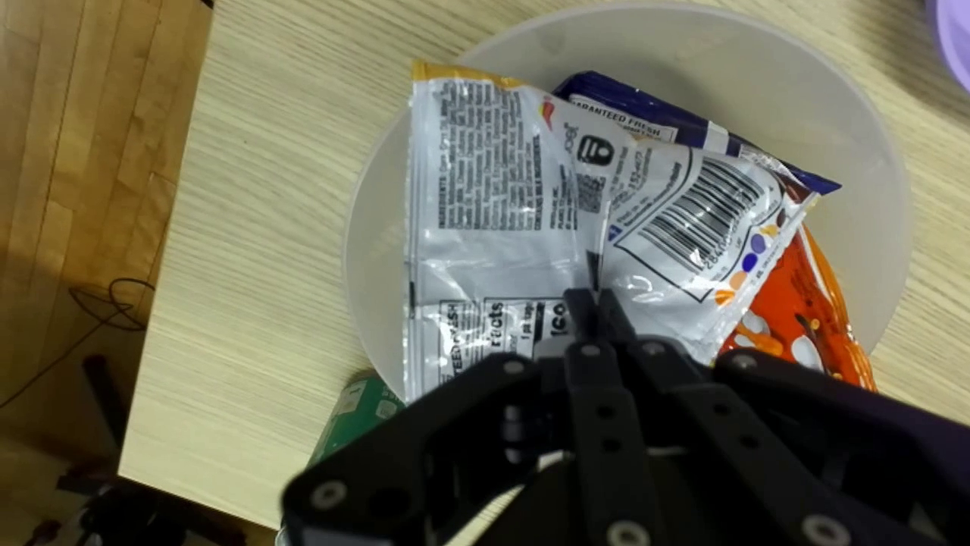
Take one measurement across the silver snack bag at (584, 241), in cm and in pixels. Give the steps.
Actual size: about 11.2 cm
Opposite edges: (407, 231), (779, 254)
Size in pixels = sqrt((779 - 407)^2 + (254 - 231)^2) = 373 px
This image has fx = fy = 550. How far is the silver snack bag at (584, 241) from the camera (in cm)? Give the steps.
Depth = focal length * actual size / size in pixels = 550 * 11.2 / 373 = 16.5 cm
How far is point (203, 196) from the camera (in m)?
0.292
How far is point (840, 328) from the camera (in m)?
0.195
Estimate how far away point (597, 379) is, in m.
0.110
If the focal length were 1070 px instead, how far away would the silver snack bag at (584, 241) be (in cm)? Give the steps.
Depth = focal length * actual size / size in pixels = 1070 * 11.2 / 373 = 32.1 cm
